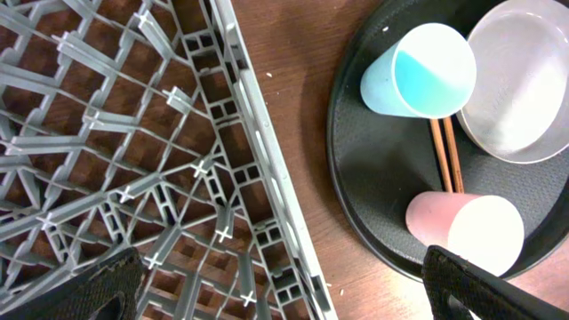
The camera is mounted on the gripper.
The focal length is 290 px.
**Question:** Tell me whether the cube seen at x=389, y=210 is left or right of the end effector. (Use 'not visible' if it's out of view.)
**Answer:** not visible

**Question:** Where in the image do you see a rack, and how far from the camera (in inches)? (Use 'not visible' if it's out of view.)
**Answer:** x=267, y=160, 8.9 inches

